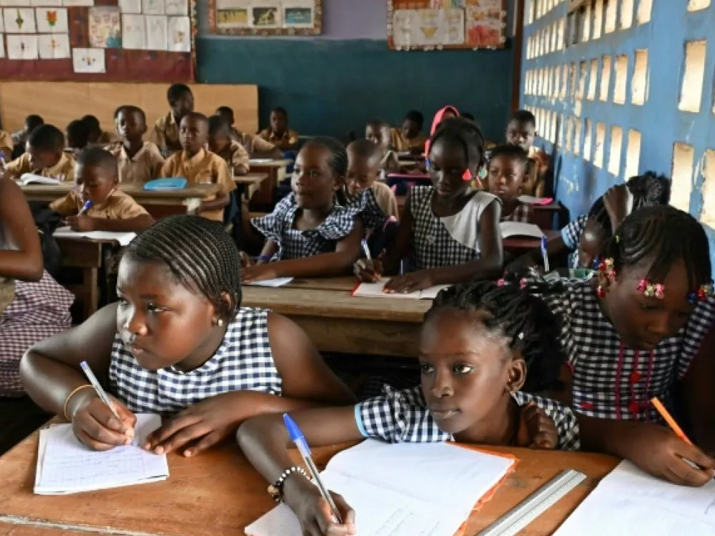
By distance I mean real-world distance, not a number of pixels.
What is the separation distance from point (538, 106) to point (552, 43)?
71 cm

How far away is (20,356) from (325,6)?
6415 mm

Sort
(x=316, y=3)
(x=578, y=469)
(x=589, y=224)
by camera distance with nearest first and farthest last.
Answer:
(x=578, y=469) → (x=589, y=224) → (x=316, y=3)

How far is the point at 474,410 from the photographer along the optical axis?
3.66ft

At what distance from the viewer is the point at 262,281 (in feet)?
6.95

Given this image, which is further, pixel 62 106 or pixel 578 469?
pixel 62 106

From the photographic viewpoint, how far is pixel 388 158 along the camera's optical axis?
556 cm

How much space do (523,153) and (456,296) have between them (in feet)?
8.13

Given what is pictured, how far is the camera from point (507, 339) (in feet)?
3.86

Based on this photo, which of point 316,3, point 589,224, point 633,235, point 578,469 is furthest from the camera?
point 316,3

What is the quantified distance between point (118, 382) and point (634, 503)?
2.71 ft

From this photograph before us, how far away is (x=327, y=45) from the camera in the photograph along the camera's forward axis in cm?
784

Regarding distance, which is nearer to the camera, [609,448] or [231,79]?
[609,448]

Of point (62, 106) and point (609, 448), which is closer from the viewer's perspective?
point (609, 448)

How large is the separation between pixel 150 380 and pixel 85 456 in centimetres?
20

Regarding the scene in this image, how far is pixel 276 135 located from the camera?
768 cm

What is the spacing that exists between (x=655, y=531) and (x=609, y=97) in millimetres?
2270

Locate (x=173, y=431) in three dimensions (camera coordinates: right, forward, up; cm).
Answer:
(-27, 110, -24)

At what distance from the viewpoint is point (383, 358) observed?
2.36 meters

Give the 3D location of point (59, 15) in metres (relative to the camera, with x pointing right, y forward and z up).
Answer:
(-3.25, 8.00, 2.76)

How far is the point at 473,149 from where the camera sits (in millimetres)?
2464

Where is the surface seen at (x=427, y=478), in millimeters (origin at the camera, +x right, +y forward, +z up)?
(95, 1026, -286)

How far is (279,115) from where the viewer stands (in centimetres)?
762
